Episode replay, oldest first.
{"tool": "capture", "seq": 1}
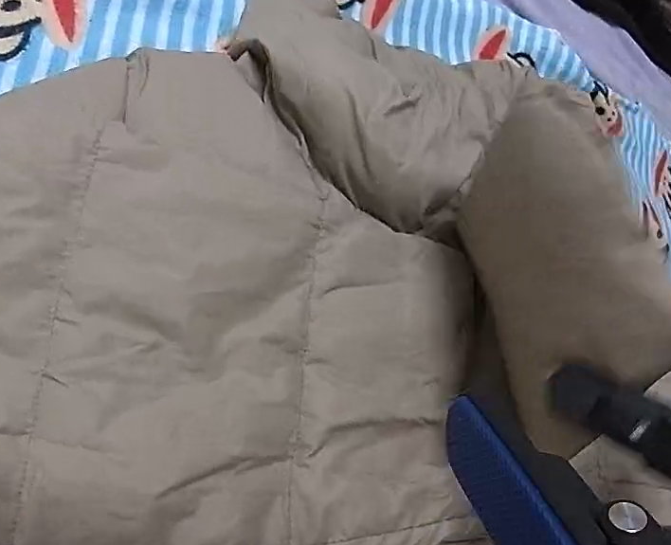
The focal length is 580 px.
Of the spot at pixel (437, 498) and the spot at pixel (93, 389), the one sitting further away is the spot at pixel (437, 498).
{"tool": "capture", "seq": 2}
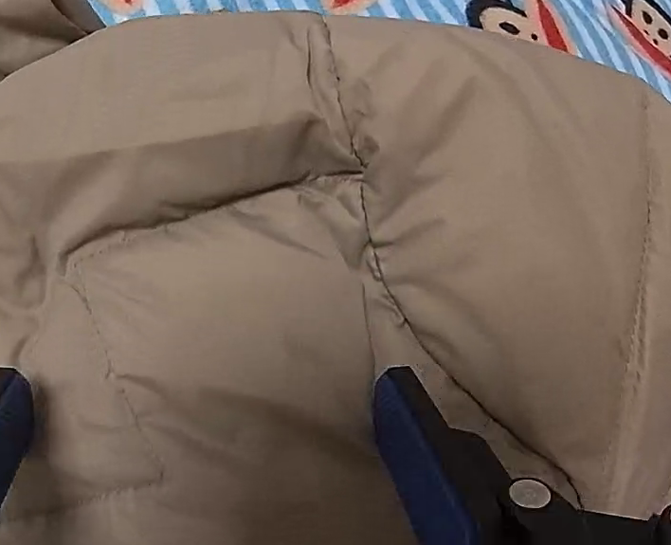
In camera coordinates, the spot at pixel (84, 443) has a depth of 116 mm.
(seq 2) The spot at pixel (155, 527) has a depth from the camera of 116 mm.
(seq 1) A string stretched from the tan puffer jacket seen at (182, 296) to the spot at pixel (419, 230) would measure 146 mm.
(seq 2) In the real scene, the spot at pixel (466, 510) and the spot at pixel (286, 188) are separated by 89 mm, point to point.
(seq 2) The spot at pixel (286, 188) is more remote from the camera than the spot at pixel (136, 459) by 25 mm.
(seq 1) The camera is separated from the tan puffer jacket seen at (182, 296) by 208 mm.
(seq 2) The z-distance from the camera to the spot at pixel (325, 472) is 123 mm.
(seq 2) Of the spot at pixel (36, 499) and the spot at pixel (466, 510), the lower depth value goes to the spot at pixel (466, 510).
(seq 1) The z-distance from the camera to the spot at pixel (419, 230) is 309 mm.
